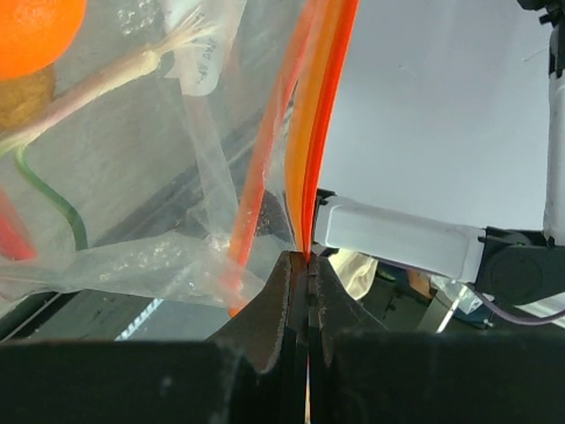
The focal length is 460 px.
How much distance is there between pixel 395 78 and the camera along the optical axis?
72.7 centimetres

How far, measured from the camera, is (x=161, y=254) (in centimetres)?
26.6

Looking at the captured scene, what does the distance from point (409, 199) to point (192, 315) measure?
45.2 cm

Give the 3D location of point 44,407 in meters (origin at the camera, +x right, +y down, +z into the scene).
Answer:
(-0.016, 0.013, 0.032)

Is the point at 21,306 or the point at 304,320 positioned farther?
the point at 21,306

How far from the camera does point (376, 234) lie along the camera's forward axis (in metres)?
0.520

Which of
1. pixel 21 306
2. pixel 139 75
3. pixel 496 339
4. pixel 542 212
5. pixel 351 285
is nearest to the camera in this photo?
pixel 496 339

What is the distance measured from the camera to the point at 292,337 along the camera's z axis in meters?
0.079

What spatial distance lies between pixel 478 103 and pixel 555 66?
26.5cm

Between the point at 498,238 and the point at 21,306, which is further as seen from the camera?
the point at 498,238

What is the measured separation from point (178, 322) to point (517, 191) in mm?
584

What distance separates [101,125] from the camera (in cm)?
24.7

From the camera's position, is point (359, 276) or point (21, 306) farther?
point (359, 276)

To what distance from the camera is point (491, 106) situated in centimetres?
67.7

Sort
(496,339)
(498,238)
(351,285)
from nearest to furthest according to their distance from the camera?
(496,339)
(498,238)
(351,285)

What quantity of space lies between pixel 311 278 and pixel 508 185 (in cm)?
73.9

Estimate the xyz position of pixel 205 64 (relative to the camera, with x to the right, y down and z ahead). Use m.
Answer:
(-0.043, -0.083, 0.260)

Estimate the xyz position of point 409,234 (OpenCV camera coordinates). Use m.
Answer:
(0.142, 0.025, 0.504)

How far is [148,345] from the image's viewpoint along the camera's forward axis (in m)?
0.035

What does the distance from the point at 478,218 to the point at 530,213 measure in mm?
91

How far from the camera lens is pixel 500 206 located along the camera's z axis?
0.779 metres

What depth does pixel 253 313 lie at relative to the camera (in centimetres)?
9.1

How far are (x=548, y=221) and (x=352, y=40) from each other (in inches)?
16.74
